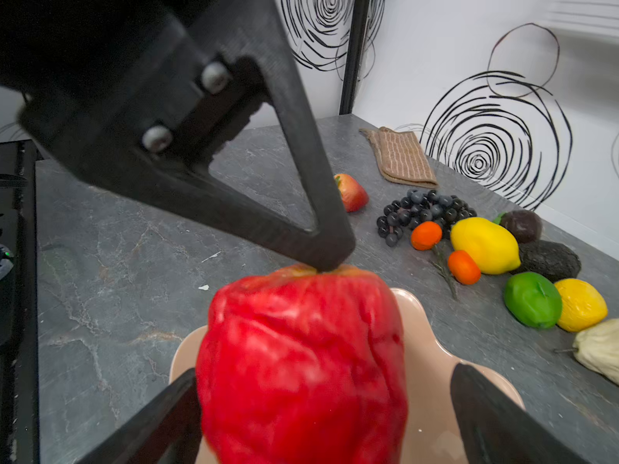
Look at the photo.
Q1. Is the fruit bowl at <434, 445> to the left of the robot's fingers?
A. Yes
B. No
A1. B

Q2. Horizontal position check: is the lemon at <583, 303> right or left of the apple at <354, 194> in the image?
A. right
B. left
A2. A

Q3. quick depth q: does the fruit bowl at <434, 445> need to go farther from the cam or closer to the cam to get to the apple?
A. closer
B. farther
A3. B

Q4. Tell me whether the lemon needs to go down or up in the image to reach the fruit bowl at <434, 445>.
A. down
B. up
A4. A

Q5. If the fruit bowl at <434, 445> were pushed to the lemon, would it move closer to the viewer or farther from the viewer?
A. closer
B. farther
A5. B

